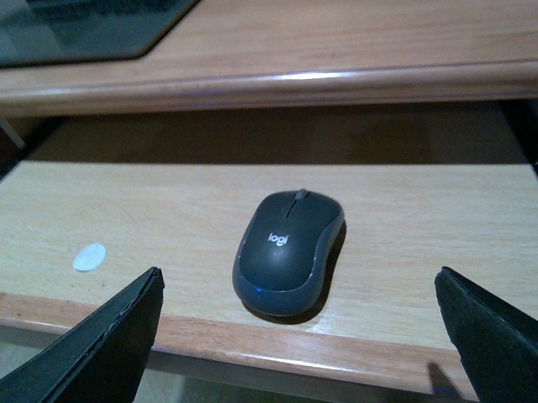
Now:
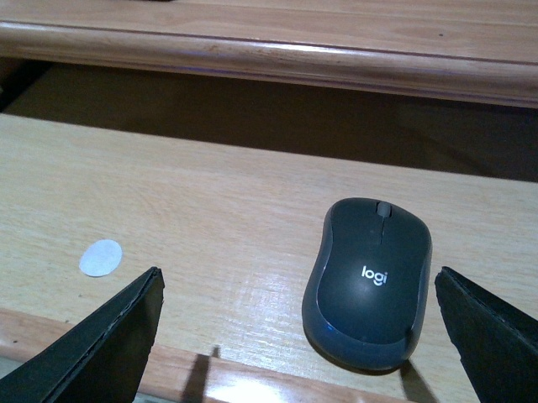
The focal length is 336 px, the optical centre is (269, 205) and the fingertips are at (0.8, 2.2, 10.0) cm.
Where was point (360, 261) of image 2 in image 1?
[269, 230]
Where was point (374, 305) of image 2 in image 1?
[278, 261]
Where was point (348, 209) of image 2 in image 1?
[270, 198]
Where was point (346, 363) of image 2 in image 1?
[266, 312]
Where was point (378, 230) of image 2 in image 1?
[288, 208]
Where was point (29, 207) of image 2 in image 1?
[39, 227]
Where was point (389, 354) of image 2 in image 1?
[293, 298]
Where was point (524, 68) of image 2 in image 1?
[393, 72]
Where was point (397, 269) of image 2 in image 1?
[296, 232]
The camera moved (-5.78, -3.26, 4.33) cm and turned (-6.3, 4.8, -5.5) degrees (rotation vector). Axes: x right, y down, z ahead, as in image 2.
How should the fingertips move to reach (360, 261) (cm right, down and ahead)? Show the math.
Same point in image 1: (269, 230)
Lens distortion: small
Without the rotation = (269, 230) rotated by (6.3, -4.8, 5.5) degrees = (240, 192)
Parallax in x = 240 − 360 = -120 px
Pixels from centre = 240 − 269 = -29 px
Depth = (focal length × move right − pixels from centre × move ahead) ÷ parallax = (336 × (-5.78) − (-29) × 4.33) ÷ (-120) = (-1942.08 − (-125.57)) ÷ (-120) = -1816.51 ÷ (-120) = 15.1 cm
Right of the camera = (x − centre x) × depth ÷ focal length = (360 − 269) × 15.1 ÷ 336 = 4.1 cm
Down from the camera = (y − centre y) × depth ÷ focal length = (261 − 205) × 15.1 ÷ 336 = 2.5 cm
Offset = (right, down, depth) − fingertips = (4.1, 2.5, 15.1) − (0.8, 2.2, 10.0) = (3.3, 0.3, 5.1) cm
Would closing now pinch that exact spot? no
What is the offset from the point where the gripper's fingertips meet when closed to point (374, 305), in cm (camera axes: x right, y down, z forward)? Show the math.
Same point in image 1: (278, 261)
Lens distortion: small
Without the rotation = (278, 261) rotated by (6.3, -4.8, 5.5) degrees = (246, 223)
Parallax in x = 246 − 374 = -128 px
Pixels from centre = 246 − 269 = -23 px
Depth = (focal length × move right − pixels from centre × move ahead) ÷ parallax = (336 × (-5.78) − (-23) × 4.33) ÷ (-128) = (-1942.08 − (-99.59)) ÷ (-128) = -1842.49 ÷ (-128) = 14.4 cm
Right of the camera = (x − centre x) × depth ÷ focal length = (374 − 269) × 14.4 ÷ 336 = 4.5 cm
Down from the camera = (y − centre y) × depth ÷ focal length = (305 − 205) × 14.4 ÷ 336 = 4.3 cm
Offset = (right, down, depth) − fingertips = (4.5, 4.3, 14.4) − (0.8, 2.2, 10.0) = (3.7, 2.1, 4.4) cm
Would closing now pinch that exact spot? no
